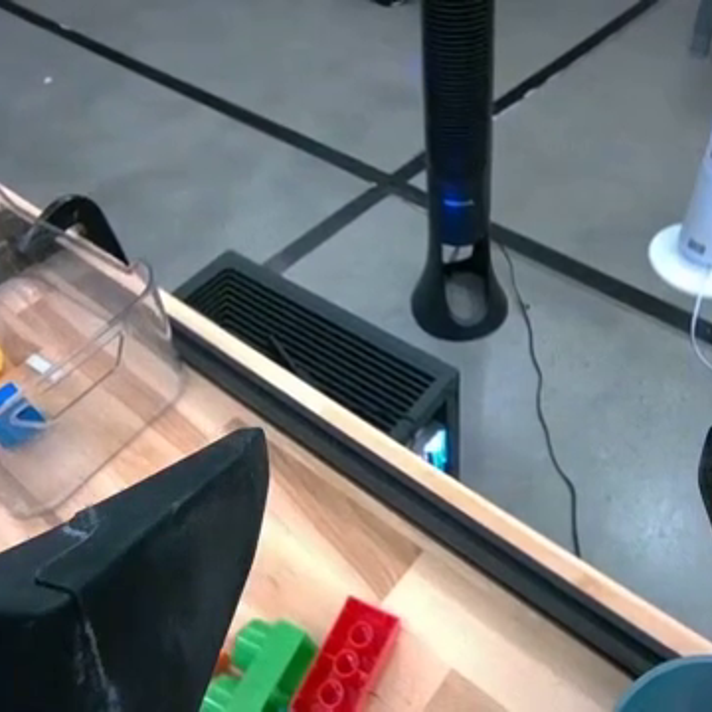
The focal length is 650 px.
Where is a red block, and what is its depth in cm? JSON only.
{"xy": [351, 661], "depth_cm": 34.0}
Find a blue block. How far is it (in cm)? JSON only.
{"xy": [16, 424], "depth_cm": 35.9}
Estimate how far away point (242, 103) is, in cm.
240.6
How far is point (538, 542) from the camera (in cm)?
39.1
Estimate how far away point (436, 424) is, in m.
0.91
